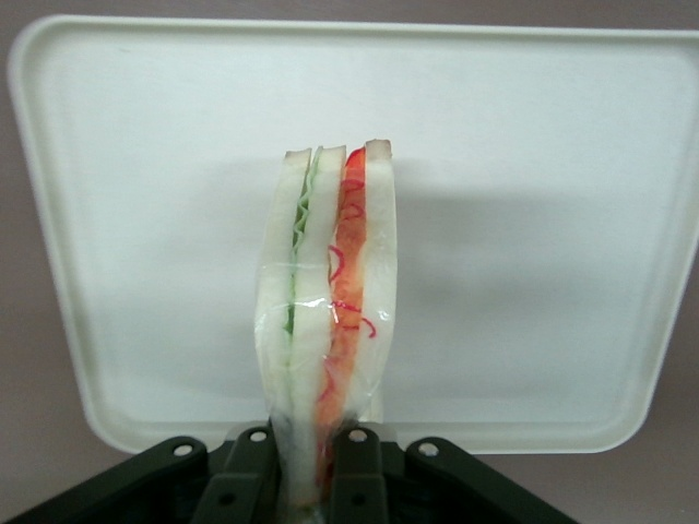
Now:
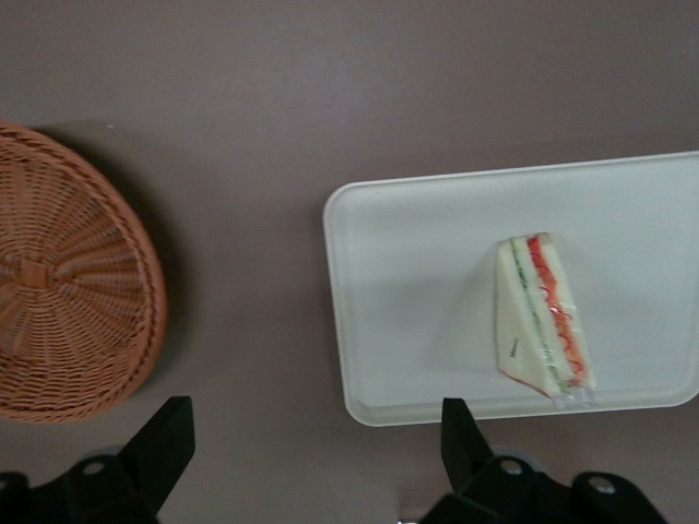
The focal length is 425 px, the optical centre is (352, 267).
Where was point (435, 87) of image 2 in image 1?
out of view
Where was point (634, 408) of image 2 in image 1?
[537, 452]
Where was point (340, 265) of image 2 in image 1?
[56, 178]
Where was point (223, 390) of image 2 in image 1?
out of view
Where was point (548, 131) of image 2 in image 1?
out of view
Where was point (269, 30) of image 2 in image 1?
out of view
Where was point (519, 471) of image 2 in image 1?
on the gripper
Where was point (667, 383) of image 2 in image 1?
[589, 418]
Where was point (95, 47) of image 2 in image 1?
out of view
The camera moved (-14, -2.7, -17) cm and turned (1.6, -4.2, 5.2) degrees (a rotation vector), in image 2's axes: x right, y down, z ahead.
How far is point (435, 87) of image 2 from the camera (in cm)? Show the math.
Match in image 1: out of view, so can't triangulate
Depth ≈ 36.9 cm
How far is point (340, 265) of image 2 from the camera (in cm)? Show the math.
Match in image 1: (56, 178)
Lens distortion: small
With the camera's turn undone = (56, 178) rotated by (-1.6, 4.2, -5.2) degrees = (95, 219)
Parallax in x = 95 - 340 = -245 px
Pixels from centre = 95 - 352 = -257 px
Depth = (focal length × move right - pixels from centre × move ahead) / parallax = (425 × (-14) - (-257) × (-17)) / (-245) = (-5950 - 4369) / (-245) = -10319 / (-245) = 42.1 cm
